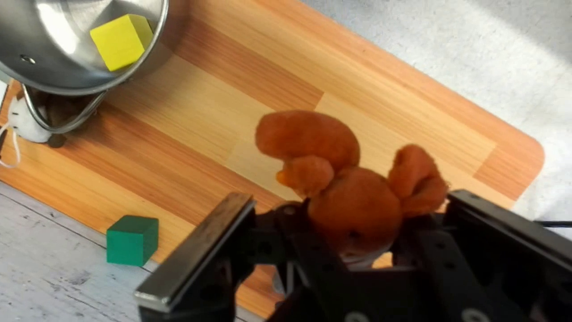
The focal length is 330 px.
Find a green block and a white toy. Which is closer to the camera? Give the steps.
Green block: pixel (132, 239), depth ≈ 26.8 cm
White toy: pixel (27, 118), depth ≈ 23.2 cm
Depths: 23.2 < 26.8
Closer: white toy
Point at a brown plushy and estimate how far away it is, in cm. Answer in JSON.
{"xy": [355, 201], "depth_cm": 12.4}
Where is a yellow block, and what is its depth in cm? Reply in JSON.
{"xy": [120, 42], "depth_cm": 22.9}
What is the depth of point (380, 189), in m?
0.13
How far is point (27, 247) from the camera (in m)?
0.25
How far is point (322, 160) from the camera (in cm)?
13.2
